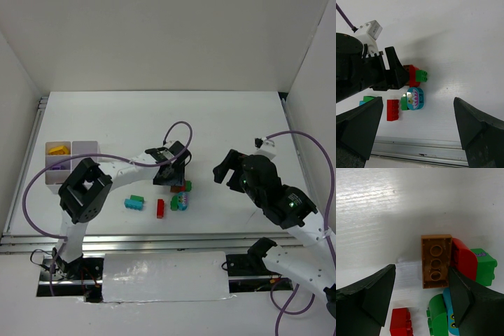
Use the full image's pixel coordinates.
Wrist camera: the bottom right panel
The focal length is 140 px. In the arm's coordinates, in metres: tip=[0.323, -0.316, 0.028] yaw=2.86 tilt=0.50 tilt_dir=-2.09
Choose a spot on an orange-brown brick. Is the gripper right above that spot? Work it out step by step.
Orange-brown brick: at (436, 261)
Going straight down, the gripper lands at: (420, 266)
Gap right in the image ≈ 0.018 m
Gap up in the image ≈ 0.006 m
Image right, in the arm's axes = (cos(yaw), sin(yaw)) = (cos(2.86), sin(2.86)) = (-0.961, 0.278)
Image up, in the arm's axes = (-sin(yaw), cos(yaw)) = (-0.278, -0.961)
Move = gap right × image right + gap up × image up = 0.018 × (-0.961, 0.278) + 0.006 × (-0.278, -0.961) = (-0.019, -0.001) m
Goal = tip + move = (0.323, -0.316) + (-0.019, -0.001) = (0.304, -0.317) m
Distance to move = √((-0.019)² + (-0.001)²) = 0.019 m
Lined up (within 0.02 m)? 0.019 < 0.02, so yes
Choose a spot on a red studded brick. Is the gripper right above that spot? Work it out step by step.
Red studded brick: at (401, 323)
Going straight down, the gripper lands at: (420, 266)
Gap right in the image ≈ -0.025 m
Gap up in the image ≈ -0.072 m
Image right, in the arm's axes = (cos(yaw), sin(yaw)) = (cos(2.86), sin(2.86)) = (-0.961, 0.278)
Image up, in the arm's axes = (-sin(yaw), cos(yaw)) = (-0.278, -0.961)
Move = gap right × image right + gap up × image up = -0.025 × (-0.961, 0.278) + (-0.072) × (-0.278, -0.961) = (0.044, 0.062) m
Goal = tip + move = (0.323, -0.316) + (0.044, 0.062) = (0.367, -0.254) m
Distance to move = √(0.044² + 0.062²) = 0.076 m
Lined up (within 0.02 m)? 0.076 ≥ 0.02, so no
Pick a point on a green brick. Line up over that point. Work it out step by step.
Green brick: at (484, 266)
Going straight down, the gripper lands at: (420, 266)
Gap right in the image ≈ 0.062 m
Gap up in the image ≈ 0.008 m
Image right, in the arm's axes = (cos(yaw), sin(yaw)) = (cos(2.86), sin(2.86)) = (-0.961, 0.278)
Image up, in the arm's axes = (-sin(yaw), cos(yaw)) = (-0.278, -0.961)
Move = gap right × image right + gap up × image up = 0.062 × (-0.961, 0.278) + 0.008 × (-0.278, -0.961) = (-0.062, 0.010) m
Goal = tip + move = (0.323, -0.316) + (-0.062, 0.010) = (0.261, -0.306) m
Distance to move = √((-0.062)² + 0.010²) = 0.063 m
Lined up before moving (within 0.02 m)? 0.063 ≥ 0.02, so no
